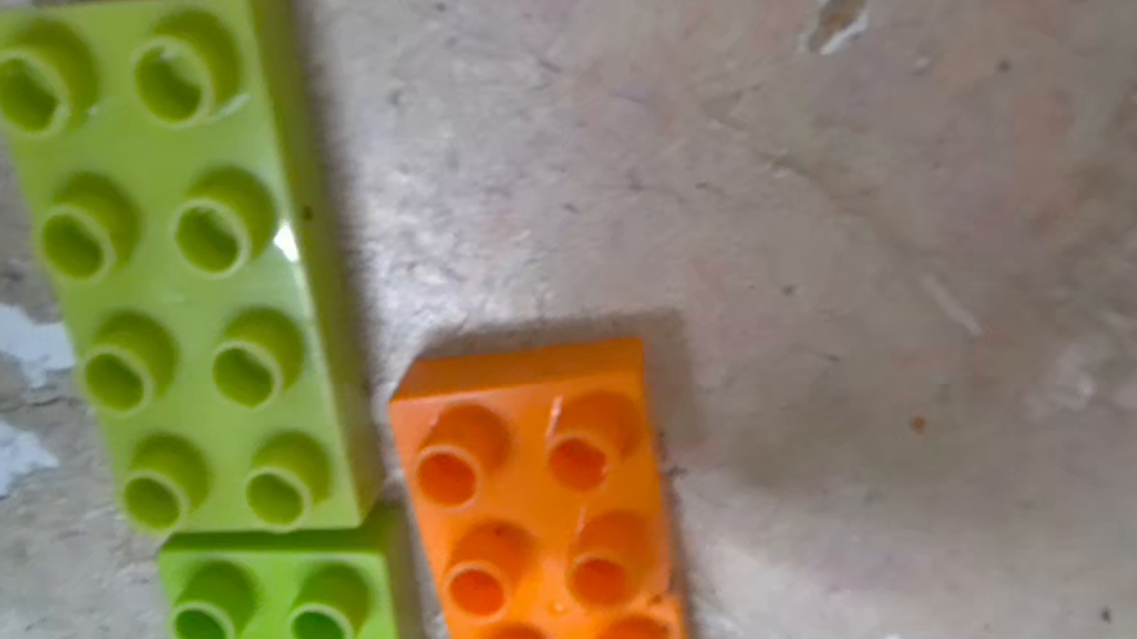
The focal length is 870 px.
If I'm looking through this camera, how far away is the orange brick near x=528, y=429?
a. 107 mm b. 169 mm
a.

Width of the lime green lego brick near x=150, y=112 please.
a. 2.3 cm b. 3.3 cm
b.

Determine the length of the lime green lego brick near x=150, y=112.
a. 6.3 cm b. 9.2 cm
a.

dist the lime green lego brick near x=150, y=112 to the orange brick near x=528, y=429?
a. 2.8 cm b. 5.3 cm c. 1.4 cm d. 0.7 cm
b.

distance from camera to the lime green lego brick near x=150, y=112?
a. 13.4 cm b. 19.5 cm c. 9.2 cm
c.

